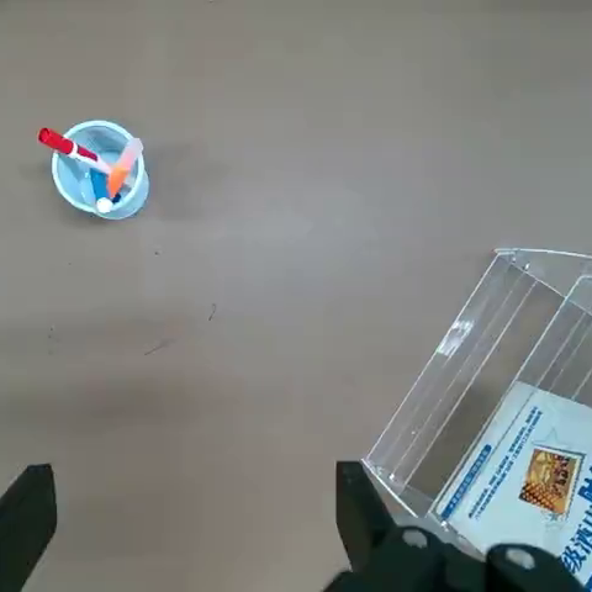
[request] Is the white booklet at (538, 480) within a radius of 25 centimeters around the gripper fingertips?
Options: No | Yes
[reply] No
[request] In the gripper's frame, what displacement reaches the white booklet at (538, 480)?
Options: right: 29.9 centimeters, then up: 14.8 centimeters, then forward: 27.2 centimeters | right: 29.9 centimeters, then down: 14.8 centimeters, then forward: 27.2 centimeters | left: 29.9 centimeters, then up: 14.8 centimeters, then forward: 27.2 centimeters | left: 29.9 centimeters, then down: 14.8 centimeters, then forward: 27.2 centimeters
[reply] right: 29.9 centimeters, then down: 14.8 centimeters, then forward: 27.2 centimeters
